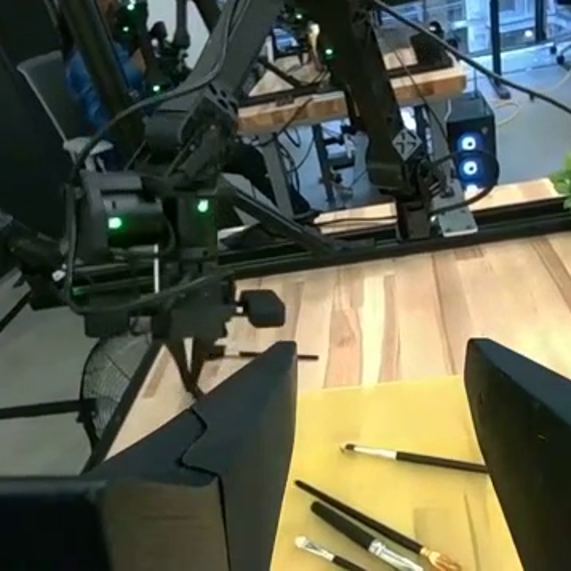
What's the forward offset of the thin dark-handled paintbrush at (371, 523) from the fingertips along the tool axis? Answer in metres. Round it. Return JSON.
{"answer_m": 0.23}

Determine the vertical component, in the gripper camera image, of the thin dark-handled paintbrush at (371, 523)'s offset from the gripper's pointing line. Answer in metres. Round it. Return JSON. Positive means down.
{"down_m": 0.28}

